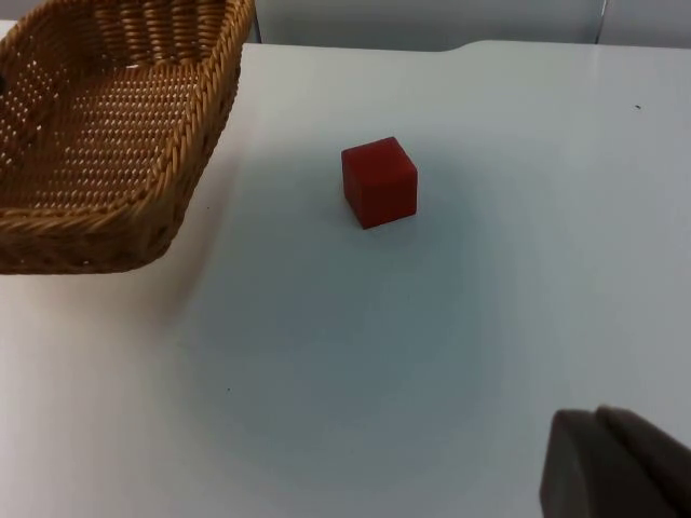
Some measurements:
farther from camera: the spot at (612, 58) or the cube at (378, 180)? the spot at (612, 58)
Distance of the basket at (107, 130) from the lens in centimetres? 53.7 centimetres
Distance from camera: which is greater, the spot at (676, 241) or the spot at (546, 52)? the spot at (546, 52)
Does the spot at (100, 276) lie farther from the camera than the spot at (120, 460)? yes
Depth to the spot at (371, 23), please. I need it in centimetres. 78.9 centimetres
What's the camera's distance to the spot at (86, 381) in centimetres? 47.2 centimetres
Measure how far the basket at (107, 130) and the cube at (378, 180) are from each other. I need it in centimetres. 22.3 centimetres
